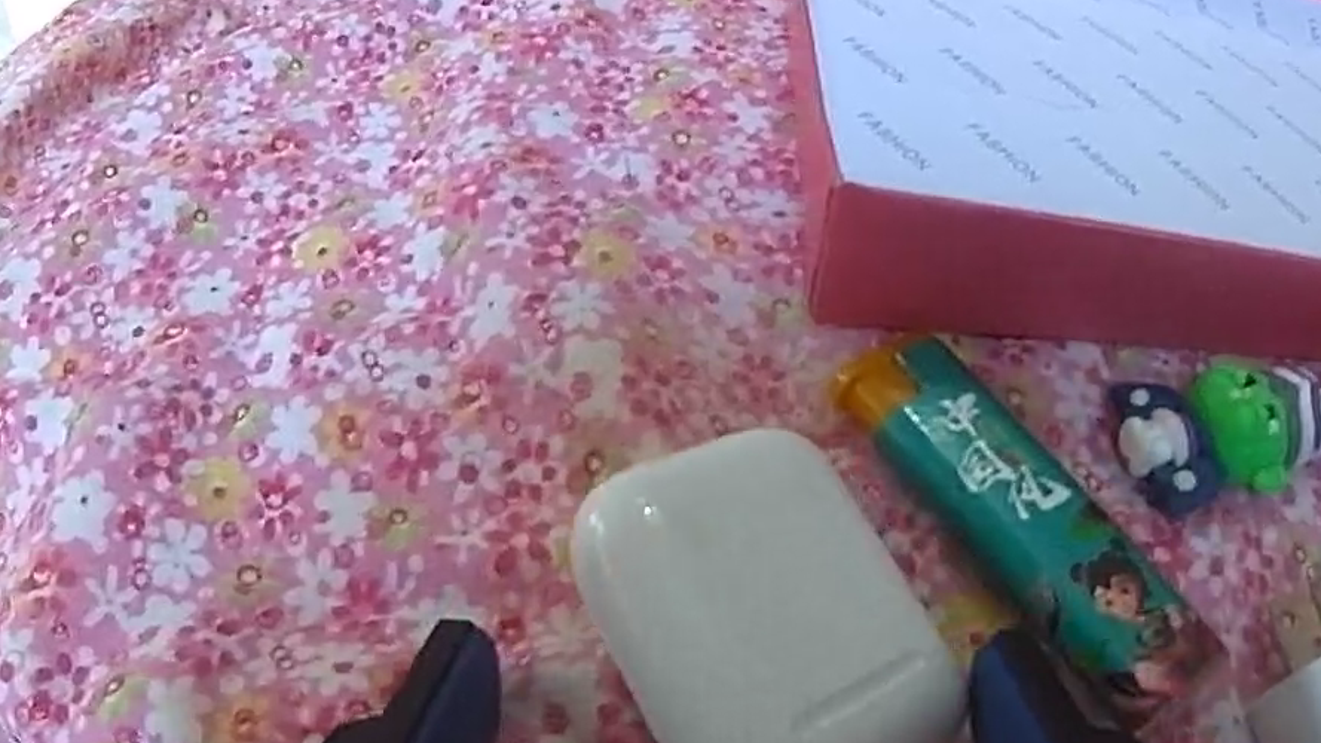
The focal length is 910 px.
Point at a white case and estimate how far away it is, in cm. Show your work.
Location: (783, 666)
Edge pixels: (638, 701), (890, 558)
Size in the image = √((890 − 638)² + (701 − 558)²) = 290 px
Real size ≈ 3.7 cm
Distance from the camera = focal length × real size ÷ size in the image = 910 × 3.7 ÷ 290 = 11.6 cm
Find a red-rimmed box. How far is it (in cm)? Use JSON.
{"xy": [892, 257], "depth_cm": 15.3}
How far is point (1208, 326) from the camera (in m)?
0.161
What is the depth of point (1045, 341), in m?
0.169
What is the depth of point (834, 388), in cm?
15.5
